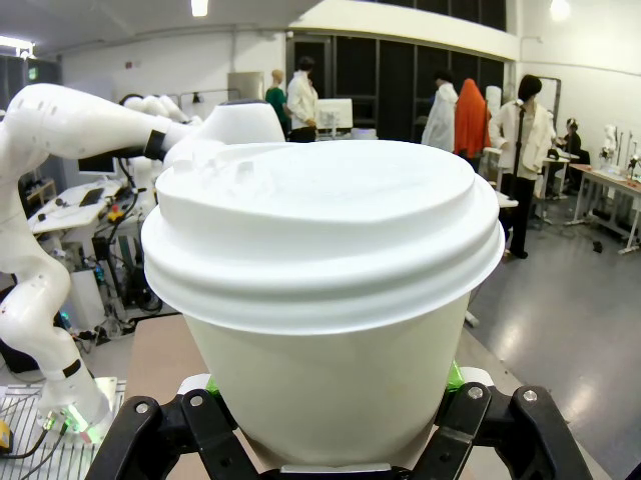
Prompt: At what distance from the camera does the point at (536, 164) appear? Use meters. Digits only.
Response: 2.79

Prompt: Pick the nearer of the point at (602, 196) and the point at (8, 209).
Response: point at (8, 209)

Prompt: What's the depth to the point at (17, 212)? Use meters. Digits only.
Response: 0.55

